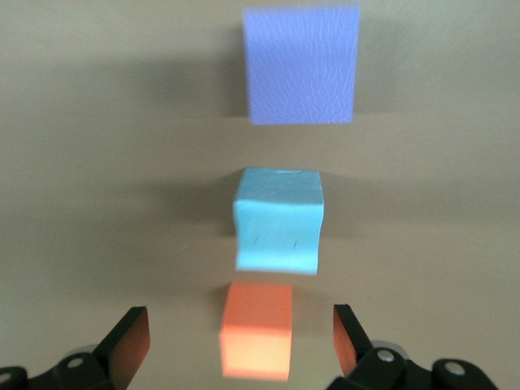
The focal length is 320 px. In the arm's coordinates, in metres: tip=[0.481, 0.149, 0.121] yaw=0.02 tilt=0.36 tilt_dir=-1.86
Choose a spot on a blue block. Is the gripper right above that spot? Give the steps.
Blue block: pixel (279, 229)
Spot straight below the gripper: (255, 241)
Error right in the picture ≈ 0.016 m
Error up in the picture ≈ 0.011 m
Picture right, in the arm's axes = (cos(yaw), sin(yaw)) = (cos(0.02), sin(0.02)) = (1.000, 0.020)
Picture up, in the arm's axes = (-sin(yaw), cos(yaw)) = (-0.020, 1.000)
Move = error right × picture right + error up × picture up = 0.016 × (1.000, 0.020) + 0.011 × (-0.020, 1.000) = (0.016, 0.011) m
Target = tip + move = (0.481, 0.149) + (0.016, 0.011) = (0.497, 0.160) m
Distance to move = √(0.016² + 0.011²) = 0.019 m
Lined up (within 0.02 m)? 0.019 < 0.02, so yes
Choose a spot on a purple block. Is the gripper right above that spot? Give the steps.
Purple block: pixel (301, 65)
Spot straight below the gripper: (255, 241)
Error right in the picture ≈ 0.027 m
Error up in the picture ≈ 0.114 m
Picture right, in the arm's axes = (cos(yaw), sin(yaw)) = (cos(0.02), sin(0.02)) = (1.000, 0.020)
Picture up, in the arm's axes = (-sin(yaw), cos(yaw)) = (-0.020, 1.000)
Move = error right × picture right + error up × picture up = 0.027 × (1.000, 0.020) + 0.114 × (-0.020, 1.000) = (0.025, 0.115) m
Target = tip + move = (0.481, 0.149) + (0.025, 0.115) = (0.506, 0.264) m
Distance to move = √(0.025² + 0.115²) = 0.118 m
Lined up (within 0.02 m)? 0.118 ≥ 0.02, so no
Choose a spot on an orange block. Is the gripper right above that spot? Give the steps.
Orange block: pixel (257, 340)
Spot straight below the gripper: (255, 241)
Error right in the picture ≈ -0.001 m
Error up in the picture ≈ -0.113 m
Picture right, in the arm's axes = (cos(yaw), sin(yaw)) = (cos(0.02), sin(0.02)) = (1.000, 0.020)
Picture up, in the arm's axes = (-sin(yaw), cos(yaw)) = (-0.020, 1.000)
Move = error right × picture right + error up × picture up = -0.001 × (1.000, 0.020) + (-0.113) × (-0.020, 1.000) = (0.001, -0.113) m
Target = tip + move = (0.481, 0.149) + (0.001, -0.113) = (0.482, 0.036) m
Distance to move = √(0.001² + (-0.113)²) = 0.113 m
Lined up (within 0.02 m)? 0.113 ≥ 0.02, so no
